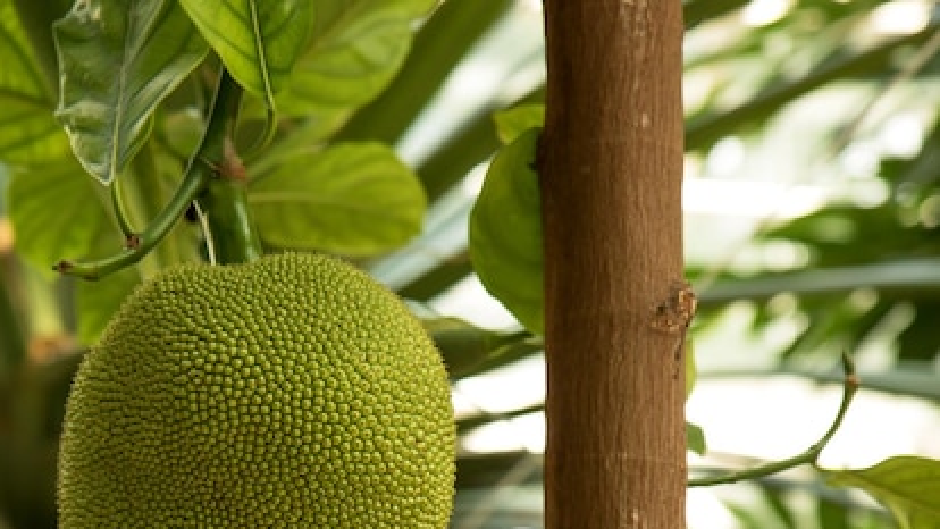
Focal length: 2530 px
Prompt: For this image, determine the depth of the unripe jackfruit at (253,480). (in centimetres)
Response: 135.7 cm

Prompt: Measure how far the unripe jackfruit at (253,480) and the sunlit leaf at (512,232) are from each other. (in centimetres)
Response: 24.7 cm

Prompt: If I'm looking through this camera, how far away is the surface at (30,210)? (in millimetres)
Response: 1763 mm

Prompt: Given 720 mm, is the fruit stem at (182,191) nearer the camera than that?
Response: No

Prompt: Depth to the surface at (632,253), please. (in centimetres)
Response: 132.1 cm

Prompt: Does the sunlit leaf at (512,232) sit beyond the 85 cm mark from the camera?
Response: Yes

